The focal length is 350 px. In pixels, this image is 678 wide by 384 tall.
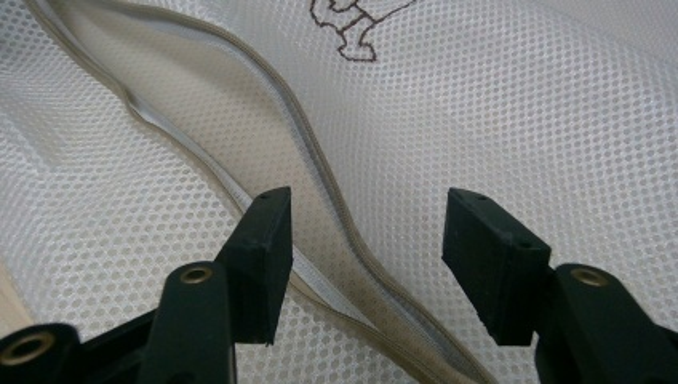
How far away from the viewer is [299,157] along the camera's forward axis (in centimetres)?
16.0

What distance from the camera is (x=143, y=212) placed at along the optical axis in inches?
5.52

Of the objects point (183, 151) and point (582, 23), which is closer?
point (183, 151)

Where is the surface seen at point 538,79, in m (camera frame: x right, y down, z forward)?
(0.104, -0.058, 0.180)

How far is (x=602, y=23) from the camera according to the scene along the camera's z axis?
0.692 feet

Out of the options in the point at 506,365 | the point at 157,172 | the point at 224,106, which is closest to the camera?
the point at 506,365

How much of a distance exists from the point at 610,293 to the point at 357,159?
11.1cm

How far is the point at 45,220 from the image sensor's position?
0.137m

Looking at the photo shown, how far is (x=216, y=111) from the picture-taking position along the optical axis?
0.174 metres

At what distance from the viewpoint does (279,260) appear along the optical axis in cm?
8.0

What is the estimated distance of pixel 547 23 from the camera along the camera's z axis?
0.190 meters

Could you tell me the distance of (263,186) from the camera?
0.507 ft

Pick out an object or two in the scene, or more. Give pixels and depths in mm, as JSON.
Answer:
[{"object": "zipper", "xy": [320, 175], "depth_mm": 148}]

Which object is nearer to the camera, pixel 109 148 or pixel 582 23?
pixel 109 148

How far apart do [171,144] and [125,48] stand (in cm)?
8.1

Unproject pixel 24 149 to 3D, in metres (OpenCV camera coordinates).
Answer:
(-0.138, -0.018, 0.151)

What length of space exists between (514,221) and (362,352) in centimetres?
7.2

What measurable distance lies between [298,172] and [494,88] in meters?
0.111
